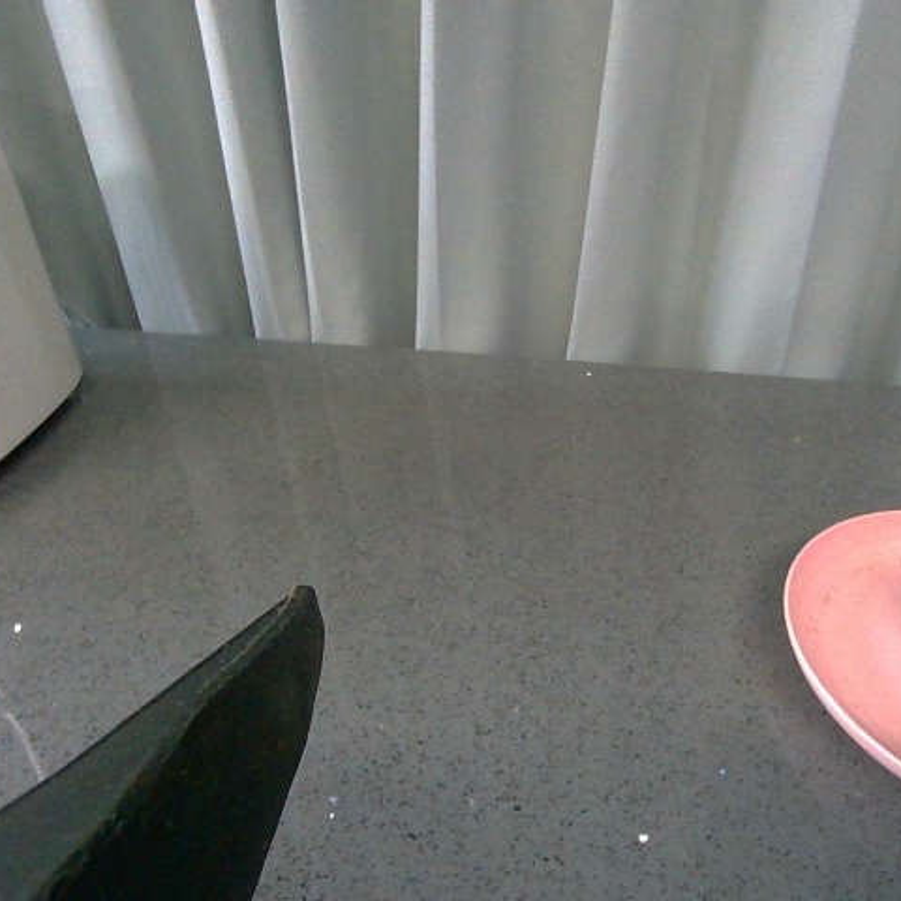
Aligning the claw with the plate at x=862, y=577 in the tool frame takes 18.6 cm right and 22.2 cm down.
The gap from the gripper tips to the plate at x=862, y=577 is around 40.6 cm.
